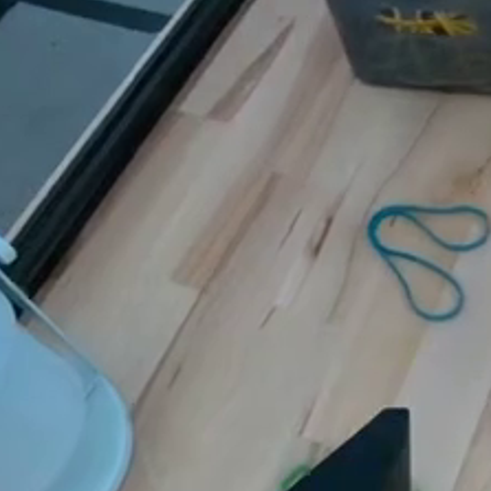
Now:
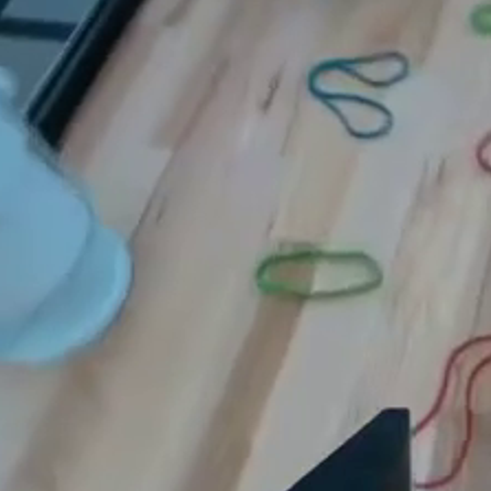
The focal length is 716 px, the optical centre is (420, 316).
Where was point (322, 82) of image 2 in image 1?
[385, 233]
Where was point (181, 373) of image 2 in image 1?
out of view
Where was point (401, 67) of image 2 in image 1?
[481, 230]
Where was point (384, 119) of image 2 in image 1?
[454, 298]
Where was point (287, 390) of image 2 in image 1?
out of view
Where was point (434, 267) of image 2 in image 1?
out of view
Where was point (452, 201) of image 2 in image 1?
out of view
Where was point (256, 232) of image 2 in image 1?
[287, 423]
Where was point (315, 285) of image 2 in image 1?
out of view
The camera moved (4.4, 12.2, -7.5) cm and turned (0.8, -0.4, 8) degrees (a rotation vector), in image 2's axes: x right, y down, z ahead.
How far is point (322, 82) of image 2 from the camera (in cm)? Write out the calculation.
In image 1: (385, 233)
Lens distortion: small
With the camera's turn undone = (385, 233) rotated by (-0.8, 0.4, -8) degrees = (380, 248)
Shift in y = 248 − 82 = 166 px
Pixels from centre = 248 − 316 = -68 px
Depth = (focal length × move down − pixels from centre × move ahead) / shift = (716 × 12.2 − (-68) × (-7.5)) / 166 = (8735.2 − 510) / 166 = 8225.2 / 166 = 49.5 cm
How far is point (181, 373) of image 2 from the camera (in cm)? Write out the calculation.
In image 1: out of view, so can't triangulate
Depth by eye ≈ 40.6 cm
